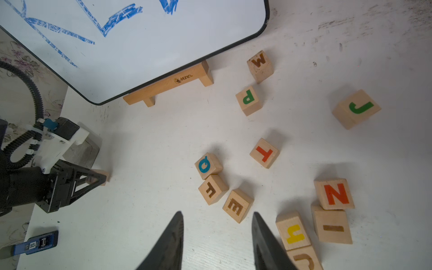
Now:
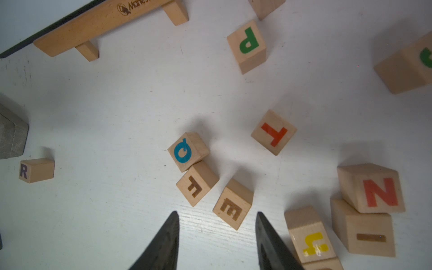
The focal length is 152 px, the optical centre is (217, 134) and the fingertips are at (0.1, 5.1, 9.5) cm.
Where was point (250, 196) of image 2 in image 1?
[250, 200]
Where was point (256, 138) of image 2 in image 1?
[252, 156]
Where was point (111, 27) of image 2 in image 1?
[168, 89]
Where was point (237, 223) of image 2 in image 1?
[239, 217]
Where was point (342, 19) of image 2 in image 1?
[309, 83]
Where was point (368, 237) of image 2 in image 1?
[331, 227]
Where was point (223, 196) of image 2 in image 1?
[230, 197]
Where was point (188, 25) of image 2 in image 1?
[213, 86]
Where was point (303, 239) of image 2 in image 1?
[286, 230]
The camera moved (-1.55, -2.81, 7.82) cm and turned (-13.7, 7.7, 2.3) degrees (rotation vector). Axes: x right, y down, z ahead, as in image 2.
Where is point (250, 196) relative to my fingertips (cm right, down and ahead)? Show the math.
Same point in image 1: (250, 200)
Lens distortion: small
Without the rotation = (250, 200) rotated by (13.7, -7.7, -2.3) degrees = (229, 158)
Parallax in y = 158 - 196 = -38 px
Pixels from centre = 158 - 134 = 24 px
Depth = (focal length * move down - pixels from centre * move ahead) / parallax = (152 * (-2.81) - 24 * 7.82) / (-38) = (-427.12 - 187.68) / (-38) = -614.8 / (-38) = 16.2 cm
Right of the camera ~ 3.6 cm
Down from the camera ~ 6.2 cm
From the fingertips = (right, down, depth) - fingertips = (3.6, 6.2, 16.2) - (0.1, 5.1, 9.5) = (3.5, 1.1, 6.7) cm
Between the fingers? no
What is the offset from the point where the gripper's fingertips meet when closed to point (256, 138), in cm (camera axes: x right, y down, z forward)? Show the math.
Same point in image 1: (252, 156)
Lens distortion: small
Without the rotation = (252, 156) rotated by (13.7, -7.7, -2.3) degrees = (231, 118)
Parallax in x = 231 - 256 = -25 px
Pixels from centre = 231 - 217 = 14 px
Depth = (focal length * move right - pixels from centre * move ahead) / parallax = (152 * (-1.55) - 14 * 7.82) / (-25) = (-235.6 - 109.48) / (-25) = -345.08 / (-25) = 13.8 cm
Right of the camera = (x - centre x) * depth / focal length = (256 - 217) * 13.8 / 152 = 3.5 cm
Down from the camera = (y - centre y) * depth / focal length = (138 - 134) * 13.8 / 152 = 0.4 cm
From the fingertips = (right, down, depth) - fingertips = (3.5, 0.4, 13.8) - (0.1, 5.1, 9.5) = (3.4, -4.7, 4.3) cm
Between the fingers? no
